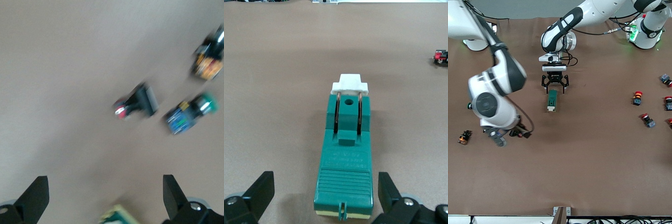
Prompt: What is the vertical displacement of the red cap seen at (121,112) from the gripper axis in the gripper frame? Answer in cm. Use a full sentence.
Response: In end-effector coordinates, the vertical delta from the gripper's pointing axis to the red cap seen at (121,112) is 3.4 centimeters up.

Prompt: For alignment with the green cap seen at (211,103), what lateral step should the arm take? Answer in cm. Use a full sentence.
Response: The TCP must translate sideways to align with the green cap seen at (211,103), by 16.0 centimeters right.

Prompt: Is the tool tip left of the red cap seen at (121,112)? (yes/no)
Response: Yes.

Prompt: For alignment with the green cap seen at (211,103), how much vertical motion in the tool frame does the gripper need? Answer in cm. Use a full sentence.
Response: From the hand camera's perspective, the green cap seen at (211,103) is offset from the gripper centerline by 4.9 centimeters up.

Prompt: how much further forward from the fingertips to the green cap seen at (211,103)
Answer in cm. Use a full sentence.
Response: The remaining forward travel before the fingers are even with the green cap seen at (211,103) is 15.1 centimeters.

